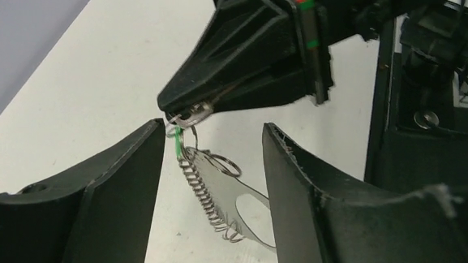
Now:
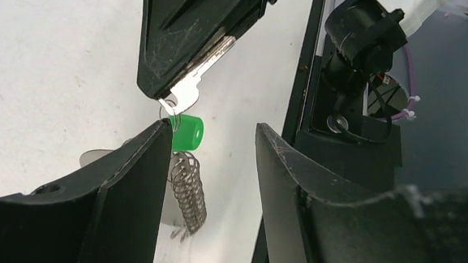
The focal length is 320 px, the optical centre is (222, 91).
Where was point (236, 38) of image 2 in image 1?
moved
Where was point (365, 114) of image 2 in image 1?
[457, 105]
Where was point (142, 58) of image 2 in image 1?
moved
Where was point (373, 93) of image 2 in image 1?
[465, 83]
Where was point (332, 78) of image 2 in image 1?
[414, 74]
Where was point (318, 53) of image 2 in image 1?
[397, 50]
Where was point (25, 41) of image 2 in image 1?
[139, 85]
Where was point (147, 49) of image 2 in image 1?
moved
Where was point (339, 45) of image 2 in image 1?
[413, 44]
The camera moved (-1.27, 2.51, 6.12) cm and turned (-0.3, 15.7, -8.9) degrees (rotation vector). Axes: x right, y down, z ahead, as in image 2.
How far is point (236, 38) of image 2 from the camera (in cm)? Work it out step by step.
In image 1: it moved, so can't triangulate
Depth ≈ 19.1 cm
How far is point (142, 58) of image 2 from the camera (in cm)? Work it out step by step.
In image 1: it moved, so can't triangulate
Depth ≈ 16.5 cm
